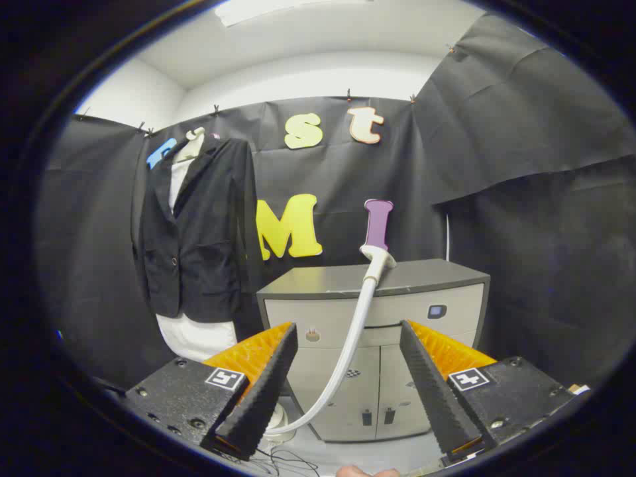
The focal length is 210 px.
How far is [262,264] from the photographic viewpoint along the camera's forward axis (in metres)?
0.616

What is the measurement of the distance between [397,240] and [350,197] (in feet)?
1.129

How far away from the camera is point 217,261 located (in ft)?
1.745

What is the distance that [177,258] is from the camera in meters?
0.529

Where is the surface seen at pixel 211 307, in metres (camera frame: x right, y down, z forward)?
(-0.297, 0.209, 0.499)

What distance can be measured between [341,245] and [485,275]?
0.700m

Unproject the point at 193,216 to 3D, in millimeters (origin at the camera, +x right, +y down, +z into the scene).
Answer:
(-372, -74, 547)

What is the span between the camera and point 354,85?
3.269 feet

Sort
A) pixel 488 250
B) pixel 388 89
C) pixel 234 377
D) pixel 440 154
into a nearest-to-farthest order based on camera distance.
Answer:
pixel 234 377 → pixel 488 250 → pixel 440 154 → pixel 388 89

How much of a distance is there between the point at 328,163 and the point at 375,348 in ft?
3.034

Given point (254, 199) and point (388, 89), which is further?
point (388, 89)

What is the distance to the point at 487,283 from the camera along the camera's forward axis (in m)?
0.361

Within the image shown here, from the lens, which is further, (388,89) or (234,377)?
(388,89)

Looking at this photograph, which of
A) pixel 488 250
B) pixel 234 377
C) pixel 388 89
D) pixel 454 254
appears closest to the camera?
pixel 234 377

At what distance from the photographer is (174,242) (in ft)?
1.767

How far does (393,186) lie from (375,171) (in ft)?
0.405

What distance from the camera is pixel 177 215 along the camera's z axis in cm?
55.1

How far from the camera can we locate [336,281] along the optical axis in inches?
20.36

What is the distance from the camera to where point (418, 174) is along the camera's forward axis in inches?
37.17

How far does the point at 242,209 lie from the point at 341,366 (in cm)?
52.3

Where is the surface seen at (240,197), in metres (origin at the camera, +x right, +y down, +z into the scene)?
(-0.231, -0.138, 0.591)

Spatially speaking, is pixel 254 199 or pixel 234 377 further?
pixel 254 199

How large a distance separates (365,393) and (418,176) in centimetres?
107.7
